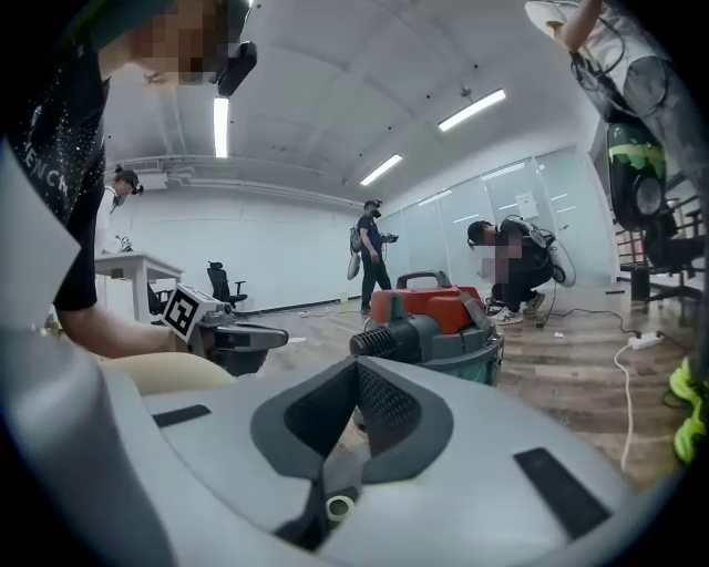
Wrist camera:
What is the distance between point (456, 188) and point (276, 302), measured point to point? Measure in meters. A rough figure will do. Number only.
5.0

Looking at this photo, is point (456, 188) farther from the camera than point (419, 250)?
no

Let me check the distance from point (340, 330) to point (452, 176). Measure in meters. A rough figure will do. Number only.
4.0

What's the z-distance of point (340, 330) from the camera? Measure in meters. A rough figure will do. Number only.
1.7

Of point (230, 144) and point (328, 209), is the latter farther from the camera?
yes

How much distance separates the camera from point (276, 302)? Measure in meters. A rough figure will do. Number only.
3.8

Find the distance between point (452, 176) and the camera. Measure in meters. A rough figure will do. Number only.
3.2

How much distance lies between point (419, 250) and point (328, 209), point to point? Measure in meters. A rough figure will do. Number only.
2.8

